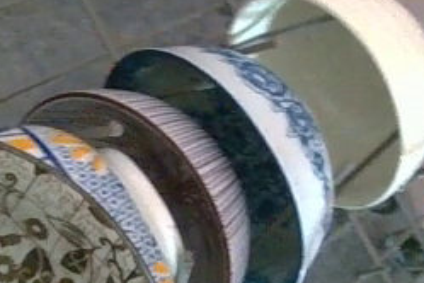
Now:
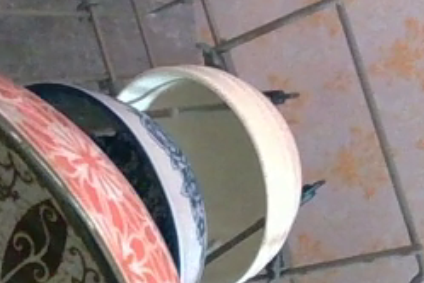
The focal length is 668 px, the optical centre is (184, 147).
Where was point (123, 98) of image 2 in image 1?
[236, 27]
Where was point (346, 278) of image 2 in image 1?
out of view
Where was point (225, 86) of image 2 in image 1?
out of view
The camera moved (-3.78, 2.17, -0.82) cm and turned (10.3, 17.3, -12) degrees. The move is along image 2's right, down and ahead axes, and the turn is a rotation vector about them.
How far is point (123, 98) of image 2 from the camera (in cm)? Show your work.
Same point in image 1: (236, 27)
Lens distortion: small
Without the rotation = (236, 27) rotated by (-10.3, -17.3, 12) degrees = (45, 139)
Disparity in x = 45 - 123 = -78 px
Pixels from centre = 45 - 184 = -139 px
Depth = (focal length · move right - pixels from centre · move ahead) / disparity = (668 · (-3.78) - (-139) · (-0.82)) / (-78) = (-2525.04 - 113.98) / (-78) = -2639.02 / (-78) = 33.8 cm
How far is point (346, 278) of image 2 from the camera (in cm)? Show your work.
Same point in image 1: out of view, so can't triangulate
Depth ≈ 50.9 cm
